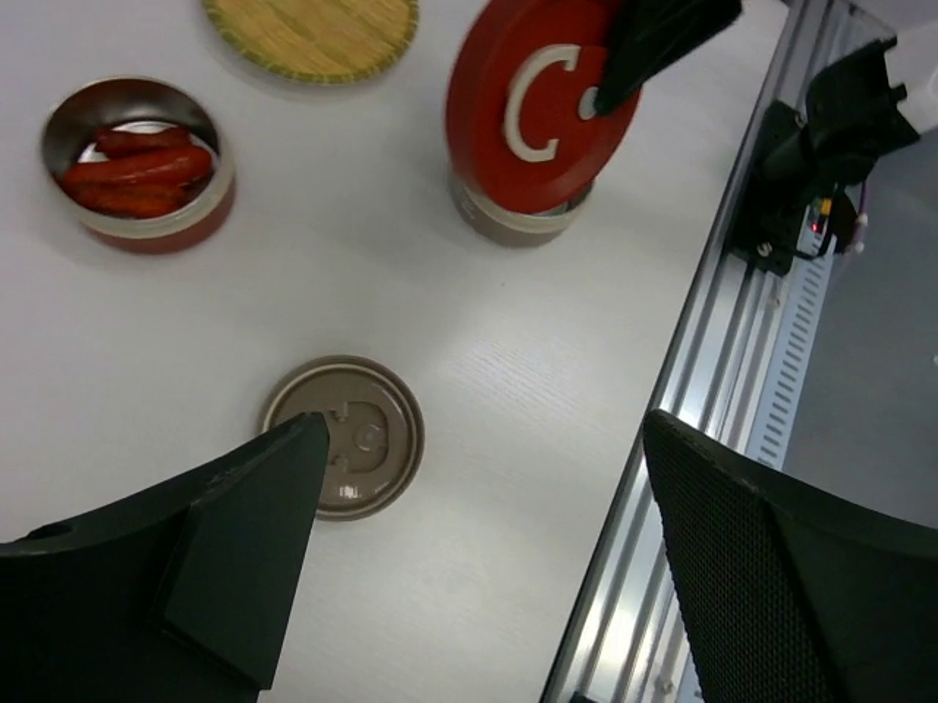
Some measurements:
- the metal bowl located at (128,103) offset left or right of the jaws (cm; positive means left): 25
- the red lid located at (529,142) or the tan lid located at (370,409) nearest fingertips: red lid
- remaining stroke from fingertips to the metal bowl located at (128,103) (cm): 31
